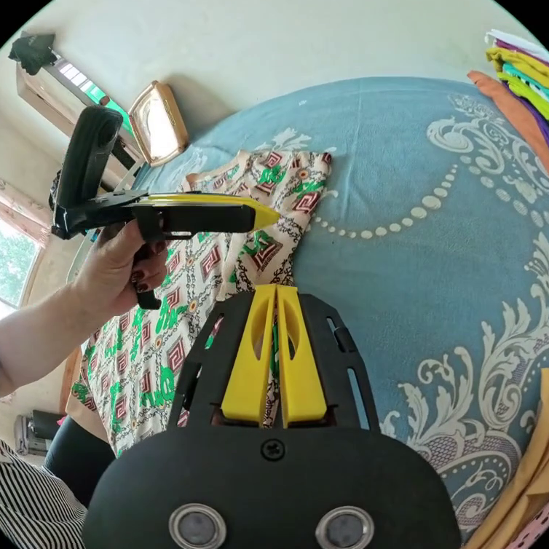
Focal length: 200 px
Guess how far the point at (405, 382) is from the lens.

111 millimetres

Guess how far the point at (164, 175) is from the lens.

682 millimetres

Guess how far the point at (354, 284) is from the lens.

165 millimetres

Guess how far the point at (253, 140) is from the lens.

408 millimetres

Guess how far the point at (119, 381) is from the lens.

262 millimetres

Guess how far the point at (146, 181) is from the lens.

807 millimetres

